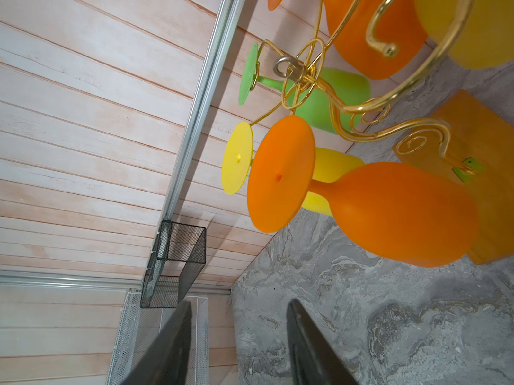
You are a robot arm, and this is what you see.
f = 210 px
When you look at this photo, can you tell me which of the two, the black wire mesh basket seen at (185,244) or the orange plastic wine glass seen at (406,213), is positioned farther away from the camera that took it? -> The black wire mesh basket.
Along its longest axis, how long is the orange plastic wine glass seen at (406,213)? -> 12.8 cm.
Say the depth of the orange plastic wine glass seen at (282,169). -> 14.6 cm.
